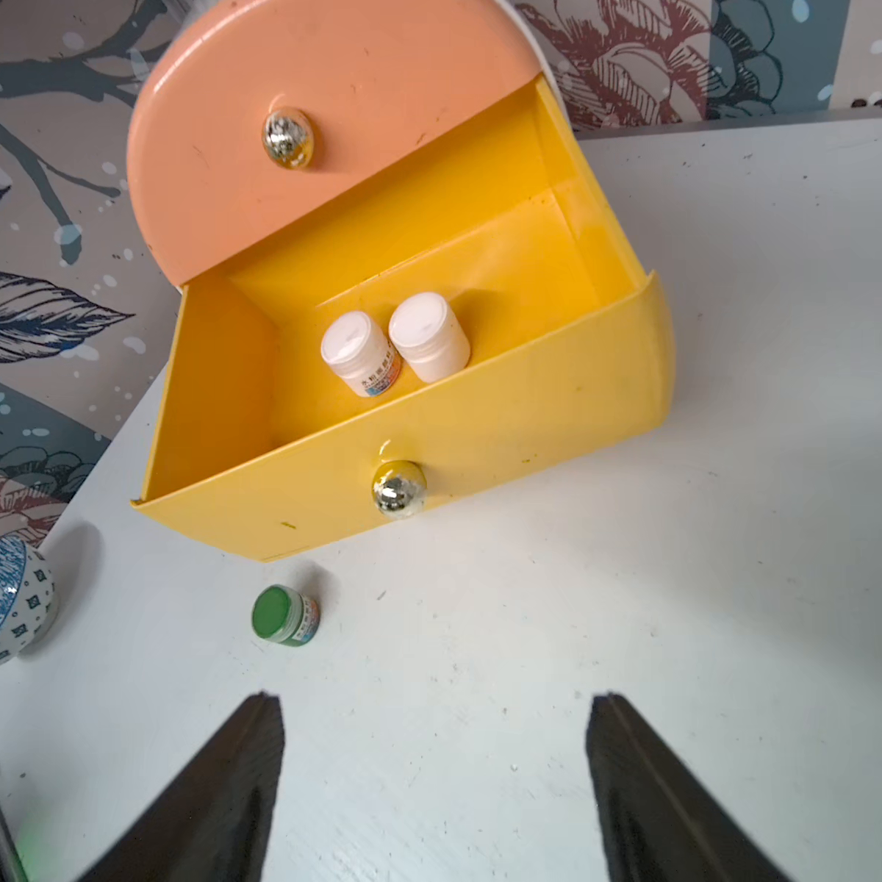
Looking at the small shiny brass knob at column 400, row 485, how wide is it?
21 millimeters

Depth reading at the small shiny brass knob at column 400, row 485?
197 millimeters

